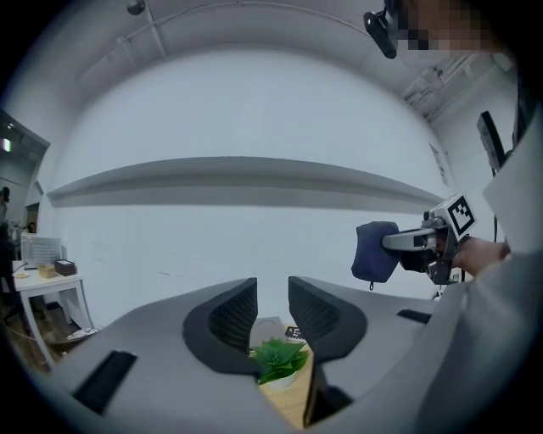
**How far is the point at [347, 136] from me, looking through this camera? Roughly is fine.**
0.54 m.

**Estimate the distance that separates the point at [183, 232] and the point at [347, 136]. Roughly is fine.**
0.94 m.

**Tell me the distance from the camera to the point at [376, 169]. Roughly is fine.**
0.54 m.

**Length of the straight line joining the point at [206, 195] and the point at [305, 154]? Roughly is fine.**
0.48 m.

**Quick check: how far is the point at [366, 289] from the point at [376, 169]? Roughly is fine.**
0.70 m.

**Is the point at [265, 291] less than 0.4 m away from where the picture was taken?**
No.

